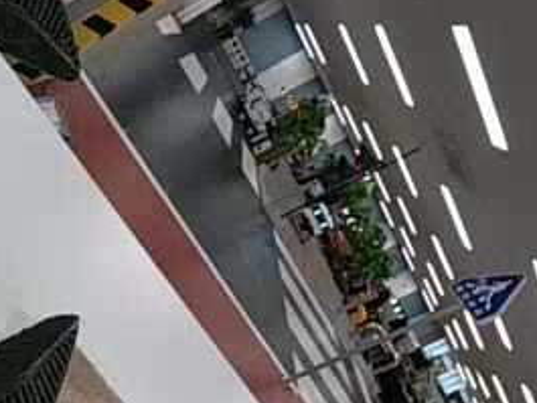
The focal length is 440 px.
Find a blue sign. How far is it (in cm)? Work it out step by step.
Pixel: (485, 294)
Edge pixels: (465, 307), (511, 273)
Size in the image = √((511 − 465)² + (307 − 273)²) = 57 px
Physical size ≈ 44.4 cm
Depth = focal length × physical size ÷ size in the image = 440 × 44.4 ÷ 57 = 342.7 cm
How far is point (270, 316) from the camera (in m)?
4.195
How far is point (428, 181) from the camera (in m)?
7.537
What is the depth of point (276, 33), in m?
11.441
